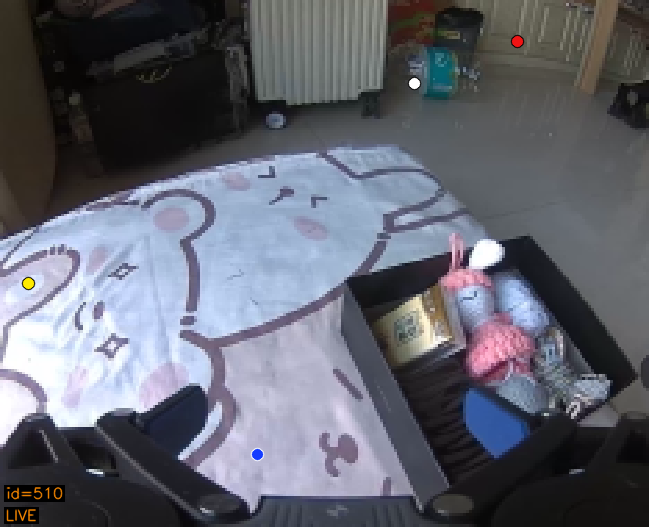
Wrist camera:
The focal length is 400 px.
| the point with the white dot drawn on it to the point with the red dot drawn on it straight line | 34.5 inches |
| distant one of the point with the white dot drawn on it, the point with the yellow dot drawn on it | the point with the white dot drawn on it |
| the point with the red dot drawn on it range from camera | 60.1 inches |
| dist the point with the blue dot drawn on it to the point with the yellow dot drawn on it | 14.6 inches |
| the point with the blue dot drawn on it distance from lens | 10.6 inches |
